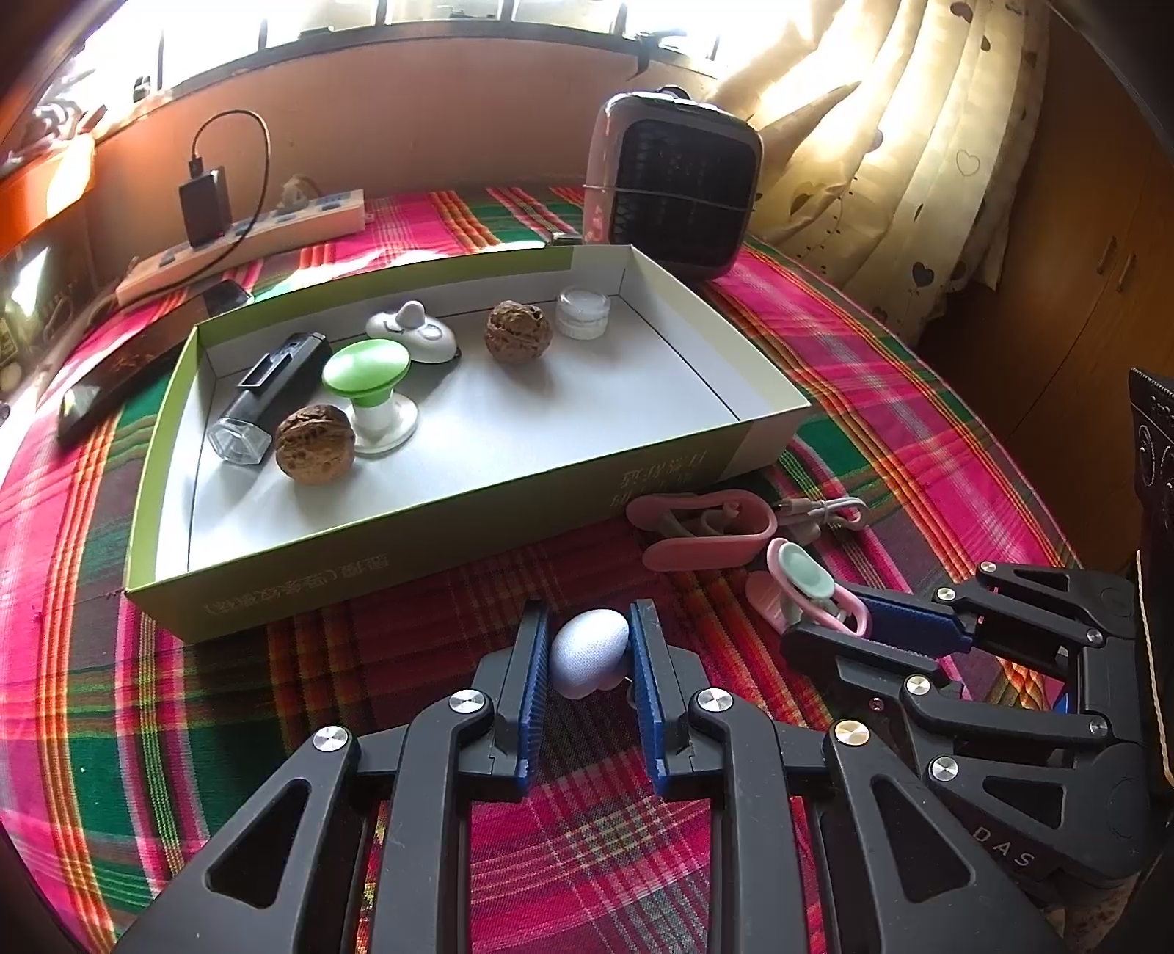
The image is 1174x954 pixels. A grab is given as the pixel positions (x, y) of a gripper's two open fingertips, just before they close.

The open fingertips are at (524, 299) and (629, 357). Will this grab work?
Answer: No

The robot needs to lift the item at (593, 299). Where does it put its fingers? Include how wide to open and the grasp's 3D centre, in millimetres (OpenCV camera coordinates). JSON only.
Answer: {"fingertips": [[536, 316], [625, 330]], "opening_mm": 47, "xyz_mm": [-3, -92, 224]}

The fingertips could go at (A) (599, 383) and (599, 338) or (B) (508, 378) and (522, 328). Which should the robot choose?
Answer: B

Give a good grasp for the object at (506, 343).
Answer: [[476, 333], [552, 371]]

